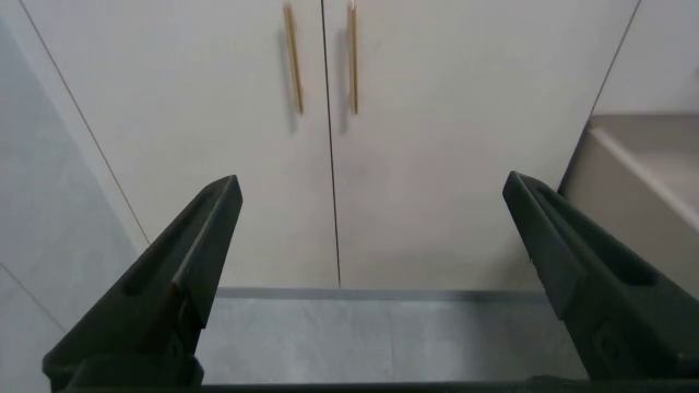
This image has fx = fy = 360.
1. Guess how far the spot at (565,63) is from the lens. Answer in cm. Write numbers in words.
Forty-nine centimetres.
2. So how far away from us is the spot at (288,99) in this picture? Answer in cm. Write numbers in words.
Fifty-four centimetres.
3. If I drew a straight line from the cabinet doors at (327,109) to the spot at (288,99), how long would it be? Answer in cm. Write numbers in words.
Six centimetres.
4. Is the spot at (319,16) located more distant from the camera compared to the cabinet doors at (327,109)?
No.
5. Check whether the spot at (297,83) lies at a greater depth than the spot at (335,312).
No.
6. Camera-to-spot at (344,367) range? Answer in cm. Write numbers in words.
Eighty centimetres.
7. Depth estimate for the spot at (21,335), please. Answer in cm. Write numbers in words.
Fifty-two centimetres.
